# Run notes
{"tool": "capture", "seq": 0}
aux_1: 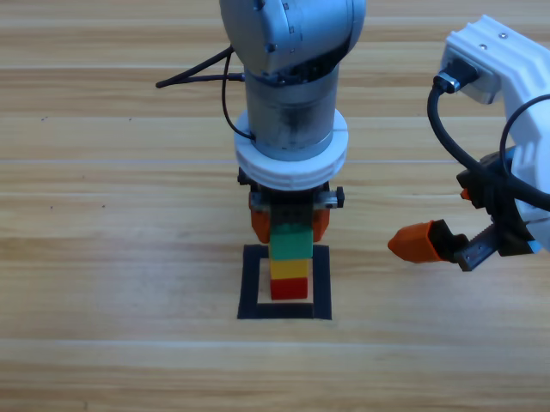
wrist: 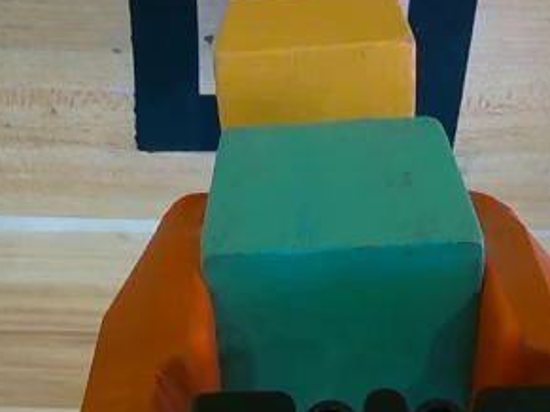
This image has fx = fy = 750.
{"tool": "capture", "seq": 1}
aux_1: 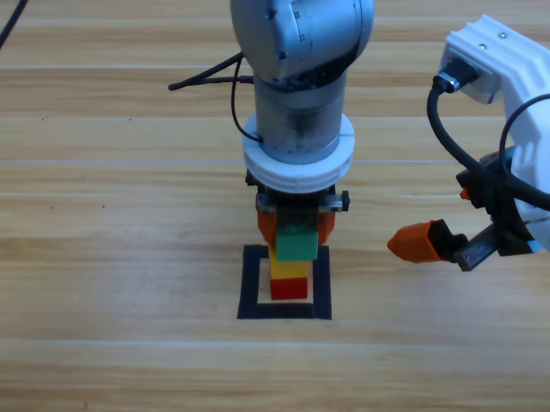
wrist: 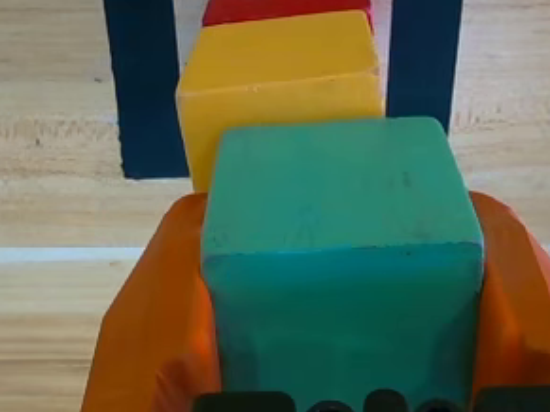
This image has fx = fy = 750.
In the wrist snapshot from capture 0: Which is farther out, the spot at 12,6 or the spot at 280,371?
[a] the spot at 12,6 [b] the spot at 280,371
a
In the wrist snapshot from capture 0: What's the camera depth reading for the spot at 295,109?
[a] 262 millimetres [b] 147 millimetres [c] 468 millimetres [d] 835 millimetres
b
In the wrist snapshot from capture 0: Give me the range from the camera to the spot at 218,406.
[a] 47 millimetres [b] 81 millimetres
b
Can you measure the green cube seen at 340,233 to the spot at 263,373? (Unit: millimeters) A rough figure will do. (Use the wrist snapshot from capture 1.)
29 millimetres
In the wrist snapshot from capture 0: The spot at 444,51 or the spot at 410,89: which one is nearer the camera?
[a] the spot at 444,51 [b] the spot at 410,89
b
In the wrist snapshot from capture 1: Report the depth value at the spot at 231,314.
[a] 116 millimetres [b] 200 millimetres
a
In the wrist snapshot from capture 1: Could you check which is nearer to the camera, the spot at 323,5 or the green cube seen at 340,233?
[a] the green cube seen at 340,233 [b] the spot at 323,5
a
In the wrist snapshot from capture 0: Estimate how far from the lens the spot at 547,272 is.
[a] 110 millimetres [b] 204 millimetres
a
